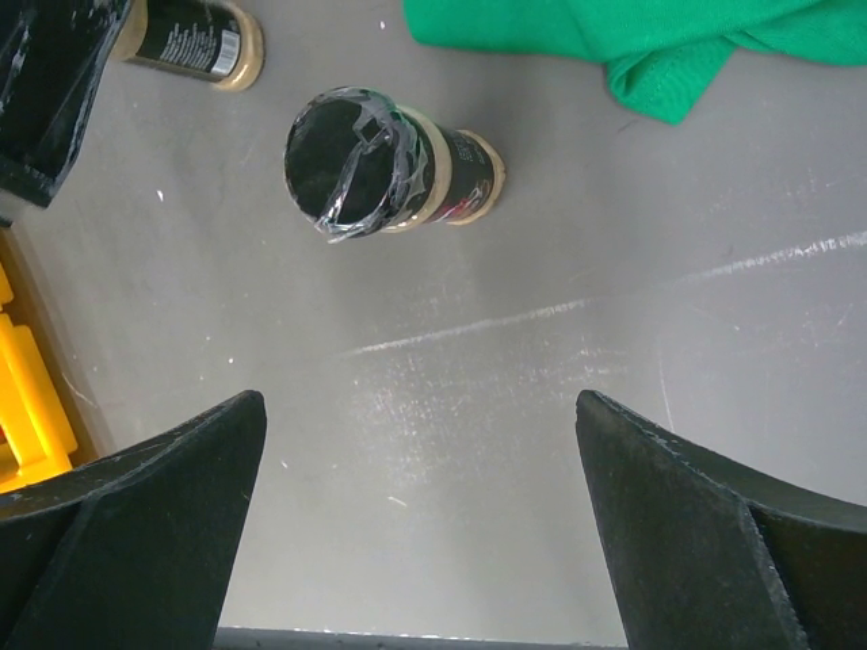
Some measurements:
- Report the distance the green cloth near (664, 50) lies ahead of the fingertips along the gripper's heading. Use cm. Reply in plain English.
- Moving straight along its axis, the tool tip reaches the level of the green cloth near (664, 50) after 12 centimetres.
- Which way should the end effector shift to line up with the green cloth near (664, 50), left or right? Reply in plain English.
- With respect to the fingers, the green cloth near (664, 50) is located on the right.
